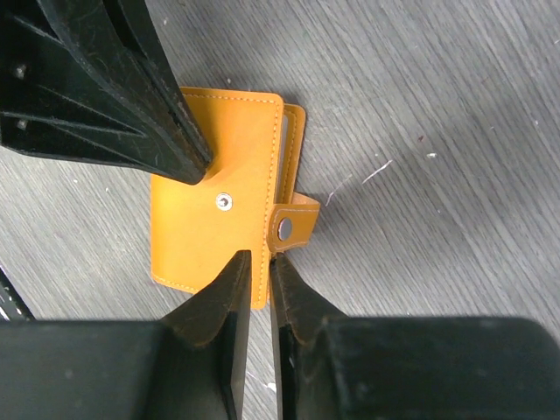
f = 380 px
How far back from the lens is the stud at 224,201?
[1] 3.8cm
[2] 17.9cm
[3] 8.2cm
2
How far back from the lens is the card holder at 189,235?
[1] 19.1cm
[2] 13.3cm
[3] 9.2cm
1
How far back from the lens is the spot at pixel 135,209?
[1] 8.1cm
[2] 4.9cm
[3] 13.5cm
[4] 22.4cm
4
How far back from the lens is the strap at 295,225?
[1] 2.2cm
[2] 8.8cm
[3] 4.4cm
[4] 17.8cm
4
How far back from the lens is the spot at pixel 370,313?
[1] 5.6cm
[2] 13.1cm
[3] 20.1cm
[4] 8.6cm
3
